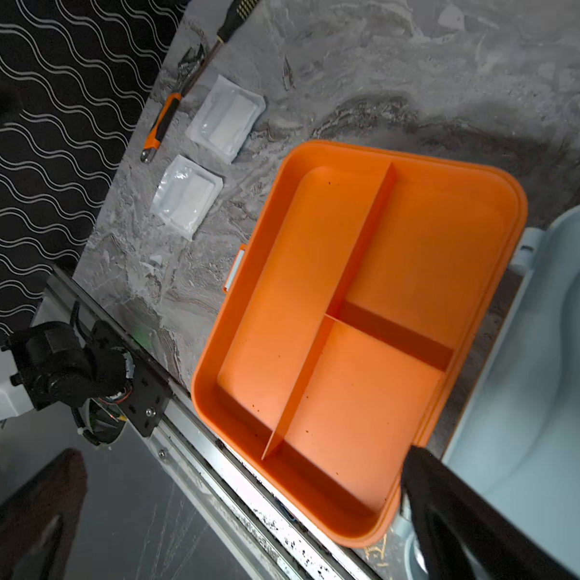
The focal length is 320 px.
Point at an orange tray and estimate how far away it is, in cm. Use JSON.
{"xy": [386, 236], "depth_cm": 23.0}
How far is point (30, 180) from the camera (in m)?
0.575
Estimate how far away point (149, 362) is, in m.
0.470
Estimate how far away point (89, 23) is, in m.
0.553
